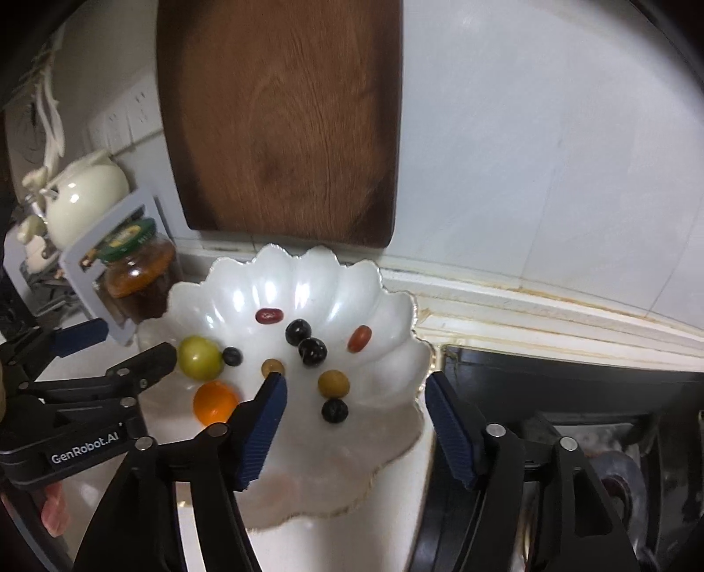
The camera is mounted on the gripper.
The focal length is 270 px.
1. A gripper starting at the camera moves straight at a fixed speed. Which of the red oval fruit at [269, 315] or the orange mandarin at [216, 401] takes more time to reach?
The red oval fruit
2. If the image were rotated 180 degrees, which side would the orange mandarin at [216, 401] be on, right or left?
Right
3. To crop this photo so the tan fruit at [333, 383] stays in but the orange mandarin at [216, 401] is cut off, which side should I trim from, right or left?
Left
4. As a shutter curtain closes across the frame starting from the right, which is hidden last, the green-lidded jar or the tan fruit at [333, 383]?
The green-lidded jar
